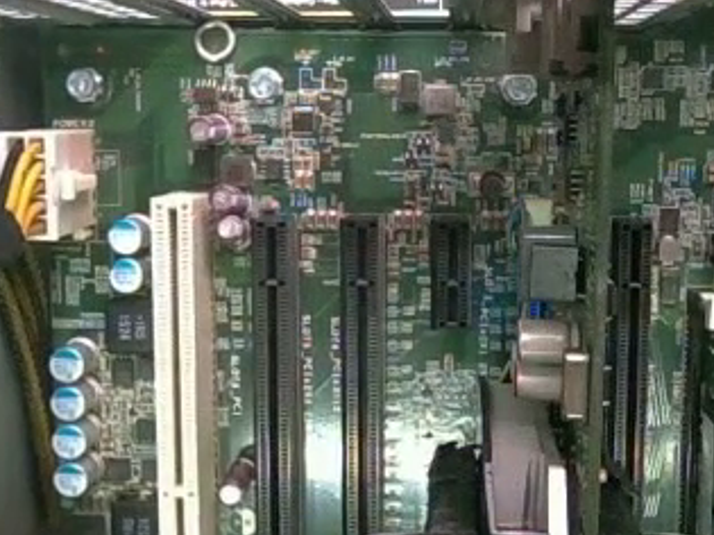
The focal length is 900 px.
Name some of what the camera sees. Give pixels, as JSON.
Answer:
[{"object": "gpu", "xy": [547, 327]}]

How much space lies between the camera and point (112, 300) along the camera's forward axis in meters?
0.22

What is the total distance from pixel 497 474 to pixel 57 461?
5.38 inches

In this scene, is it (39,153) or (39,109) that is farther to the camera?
(39,109)

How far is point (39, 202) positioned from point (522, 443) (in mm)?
116

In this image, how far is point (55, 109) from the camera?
215mm

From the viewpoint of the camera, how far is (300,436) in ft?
0.72

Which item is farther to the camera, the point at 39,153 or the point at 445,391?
the point at 445,391

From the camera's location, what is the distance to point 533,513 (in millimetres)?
118

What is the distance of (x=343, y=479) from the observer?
21.9 cm

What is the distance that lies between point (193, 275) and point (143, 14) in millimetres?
57

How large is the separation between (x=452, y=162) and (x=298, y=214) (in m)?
0.04

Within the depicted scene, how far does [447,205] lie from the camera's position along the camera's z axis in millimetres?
207

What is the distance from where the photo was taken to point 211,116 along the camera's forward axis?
0.21 m

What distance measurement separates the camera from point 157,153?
0.700ft

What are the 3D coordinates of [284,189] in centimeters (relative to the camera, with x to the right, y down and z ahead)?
(-1.6, -1.8, 21.1)

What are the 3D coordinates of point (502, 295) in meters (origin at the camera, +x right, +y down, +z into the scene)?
(0.034, 0.007, 0.209)
